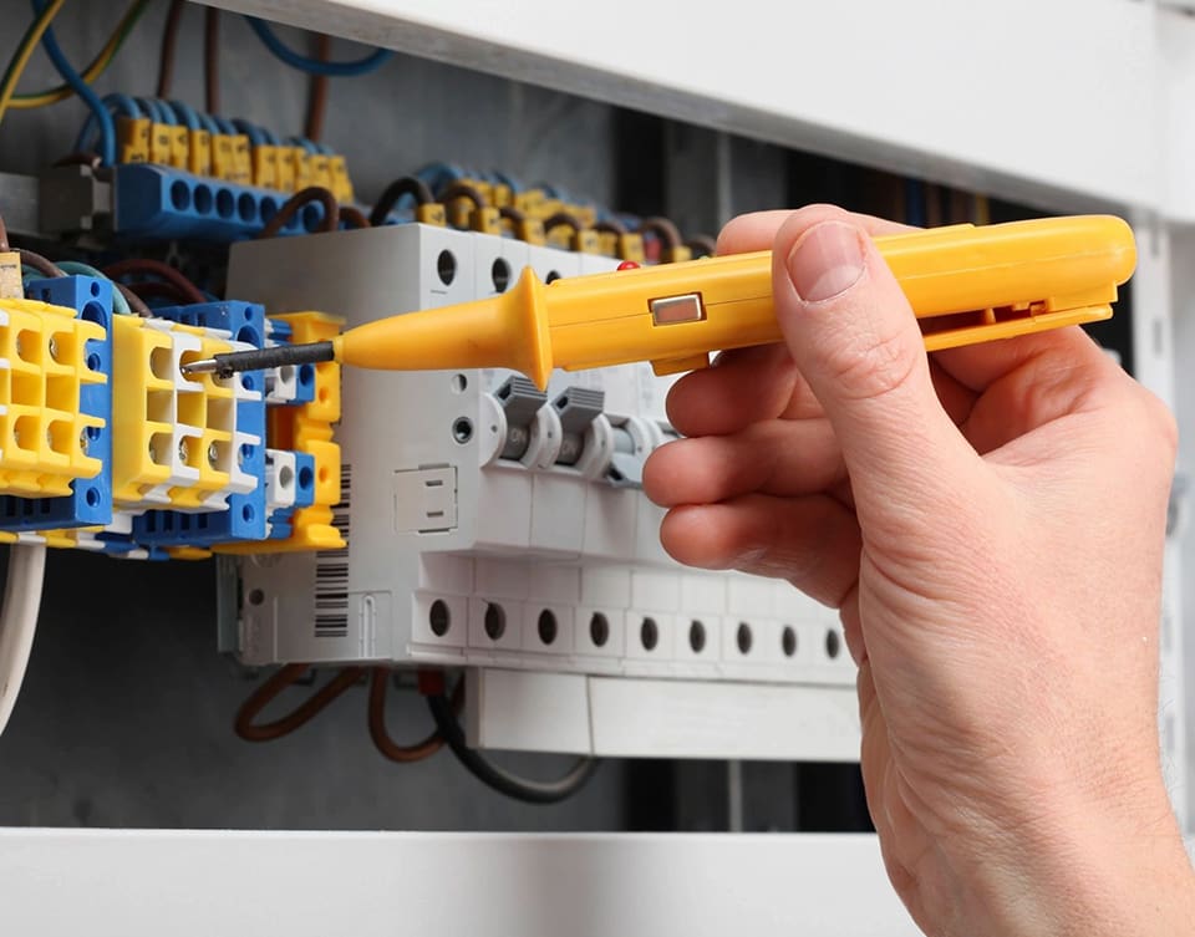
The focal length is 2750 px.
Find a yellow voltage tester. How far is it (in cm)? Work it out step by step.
Pixel: (737, 305)
Endpoints: (192, 365), (1133, 260)
Span in pixels = sqrt((1133 - 192)^2 + (365 - 260)^2) = 947 px
Physical span ≈ 17.8 cm
Distance = focal length * physical span / span in pixels = 2750 * 17.8 / 947 = 51.7 cm
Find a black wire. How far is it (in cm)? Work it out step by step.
Pixel: (502, 774)
Endpoints: (427, 706), (571, 795)
Span in pixels = sqrt((571 - 427)^2 + (795 - 706)^2) = 169 px
Physical span ≈ 4.0 cm
Distance = focal length * physical span / span in pixels = 2750 * 4.0 / 169 = 65.1 cm
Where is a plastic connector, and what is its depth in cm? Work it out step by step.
Pixel: (313, 444)
Endpoints: (300, 551), (320, 312)
Span in pixels = sqrt((320 - 300)^2 + (551 - 312)^2) = 240 px
Physical span ≈ 4.9 cm
Distance = focal length * physical span / span in pixels = 2750 * 4.9 / 240 = 56.1 cm
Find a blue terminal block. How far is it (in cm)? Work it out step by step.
Pixel: (249, 456)
Endpoints: (207, 545), (239, 304)
Span in pixels = sqrt((239 - 207)^2 + (545 - 304)^2) = 243 px
Physical span ≈ 4.8 cm
Distance = focal length * physical span / span in pixels = 2750 * 4.8 / 243 = 54.3 cm
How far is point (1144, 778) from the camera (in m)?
0.53
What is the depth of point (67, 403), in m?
0.49
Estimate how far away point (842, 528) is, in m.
0.58
